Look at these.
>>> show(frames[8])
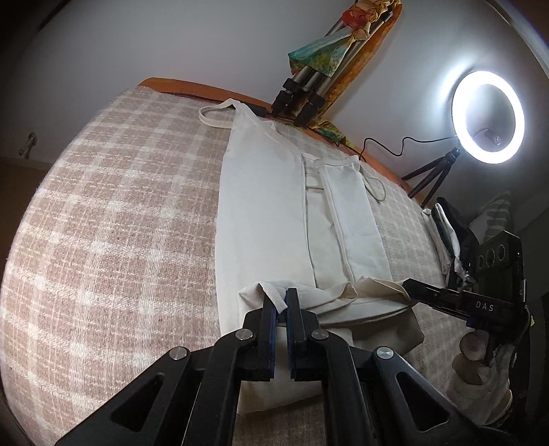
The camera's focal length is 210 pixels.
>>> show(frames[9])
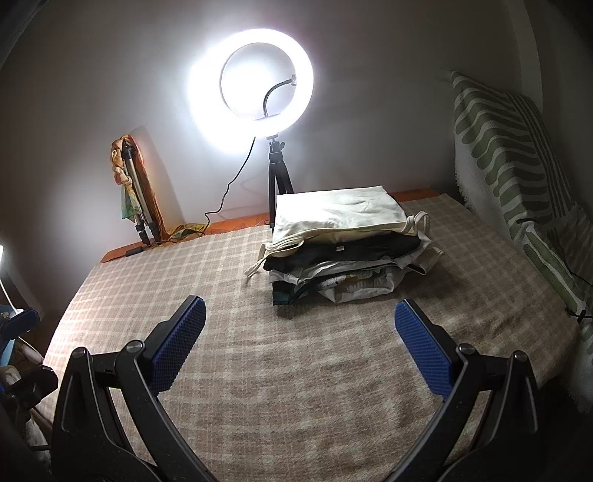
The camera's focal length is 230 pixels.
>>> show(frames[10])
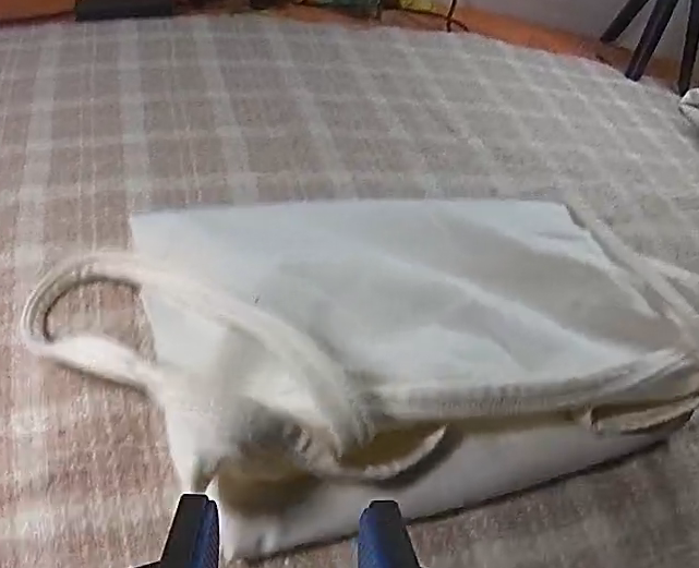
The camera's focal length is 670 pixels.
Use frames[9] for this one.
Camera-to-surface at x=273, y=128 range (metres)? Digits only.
0.474
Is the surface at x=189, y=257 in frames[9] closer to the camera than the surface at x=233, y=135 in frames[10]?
no
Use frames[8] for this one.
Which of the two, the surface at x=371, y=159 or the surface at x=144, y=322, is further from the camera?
surface at x=371, y=159
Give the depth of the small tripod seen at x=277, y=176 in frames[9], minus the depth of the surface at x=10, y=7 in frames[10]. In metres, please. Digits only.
0.122
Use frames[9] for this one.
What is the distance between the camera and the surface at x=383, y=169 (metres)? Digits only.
0.619
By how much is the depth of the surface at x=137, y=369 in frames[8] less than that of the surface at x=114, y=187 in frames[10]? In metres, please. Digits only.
0.199
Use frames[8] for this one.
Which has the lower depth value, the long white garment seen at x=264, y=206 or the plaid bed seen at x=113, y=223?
plaid bed
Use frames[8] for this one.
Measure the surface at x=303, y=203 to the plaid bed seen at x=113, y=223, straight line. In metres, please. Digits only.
0.187
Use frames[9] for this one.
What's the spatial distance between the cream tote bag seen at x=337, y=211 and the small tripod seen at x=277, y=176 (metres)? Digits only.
0.224
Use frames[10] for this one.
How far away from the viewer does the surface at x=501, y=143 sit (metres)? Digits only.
0.404
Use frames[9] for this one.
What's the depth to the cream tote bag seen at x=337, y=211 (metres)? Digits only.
0.371
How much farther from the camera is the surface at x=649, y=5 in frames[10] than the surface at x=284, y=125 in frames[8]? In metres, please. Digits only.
0.294
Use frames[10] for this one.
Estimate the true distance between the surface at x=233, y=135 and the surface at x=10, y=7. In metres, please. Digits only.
0.234
